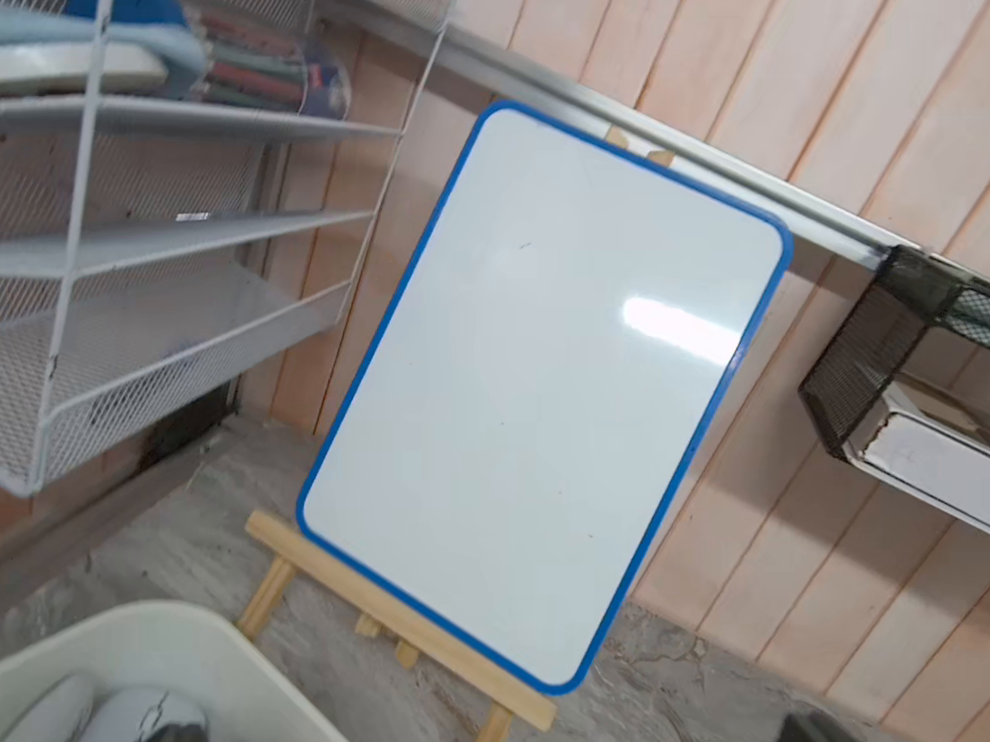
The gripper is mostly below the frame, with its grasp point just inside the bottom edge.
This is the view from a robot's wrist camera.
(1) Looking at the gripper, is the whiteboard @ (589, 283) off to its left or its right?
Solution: right
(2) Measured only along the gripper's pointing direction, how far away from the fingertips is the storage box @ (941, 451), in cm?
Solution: 24.8
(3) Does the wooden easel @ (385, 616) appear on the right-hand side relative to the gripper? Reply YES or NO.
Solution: NO.
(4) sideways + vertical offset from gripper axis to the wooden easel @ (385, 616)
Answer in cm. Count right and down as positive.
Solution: -6.3, 17.9
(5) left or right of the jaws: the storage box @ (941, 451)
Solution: right
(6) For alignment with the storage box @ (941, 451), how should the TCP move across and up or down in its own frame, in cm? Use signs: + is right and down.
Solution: 27.0, 10.2
